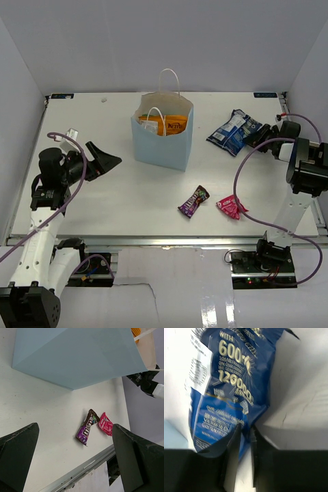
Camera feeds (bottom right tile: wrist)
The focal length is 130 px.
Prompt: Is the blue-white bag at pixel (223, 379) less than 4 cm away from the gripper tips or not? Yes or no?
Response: no

